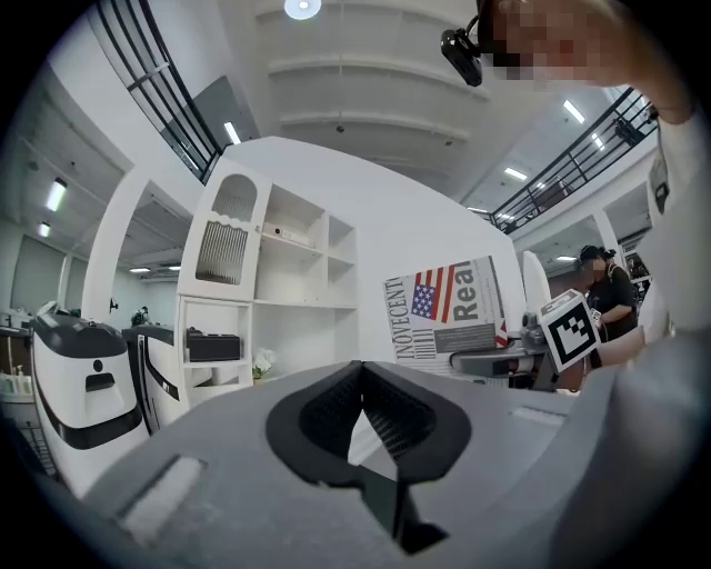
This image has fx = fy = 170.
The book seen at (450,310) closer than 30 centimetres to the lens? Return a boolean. True
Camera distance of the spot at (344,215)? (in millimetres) 1451 millimetres.
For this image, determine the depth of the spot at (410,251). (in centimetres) 141.2 centimetres.
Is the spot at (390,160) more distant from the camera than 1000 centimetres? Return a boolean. False
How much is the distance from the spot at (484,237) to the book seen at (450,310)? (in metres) 1.998 metres.
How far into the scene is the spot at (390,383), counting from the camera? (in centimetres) 7.9 centimetres.
